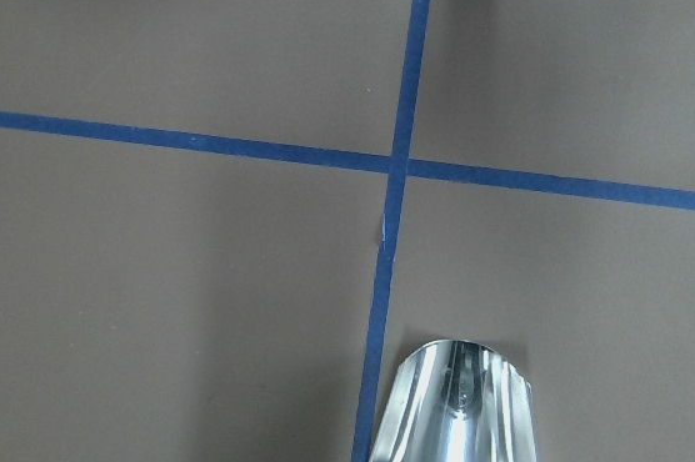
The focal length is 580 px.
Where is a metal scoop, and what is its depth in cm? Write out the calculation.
Position in the image: (459, 441)
Endpoints: (378, 431), (534, 431)
Apparent size = 534 - 378 = 156 px
Real size ≈ 8.6 cm
Depth = focal length · real size / apparent size = 580 · 8.6 / 156 = 32.0 cm
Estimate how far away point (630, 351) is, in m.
0.326
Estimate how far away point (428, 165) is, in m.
0.336
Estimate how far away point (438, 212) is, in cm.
33.6
